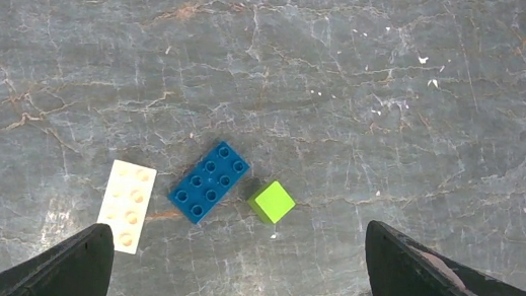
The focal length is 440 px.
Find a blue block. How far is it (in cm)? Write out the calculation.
Location: (208, 182)
Edges: (181, 210), (236, 154)
Size in pixels = √((236 - 181)² + (210 - 154)²) = 78 px
Actual size ≈ 6.3 cm
Depth = focal length · actual size / size in pixels = 440 · 6.3 / 78 = 35.5 cm
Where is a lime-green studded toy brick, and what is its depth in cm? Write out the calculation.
Location: (270, 202)
Edges: (258, 214), (285, 191)
Size in pixels = √((285 - 258)² + (214 - 191)²) = 35 px
Actual size ≈ 2.8 cm
Depth = focal length · actual size / size in pixels = 440 · 2.8 / 35 = 35.2 cm
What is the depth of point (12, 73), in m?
0.323
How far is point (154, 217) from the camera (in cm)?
34.0
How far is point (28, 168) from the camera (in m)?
0.319
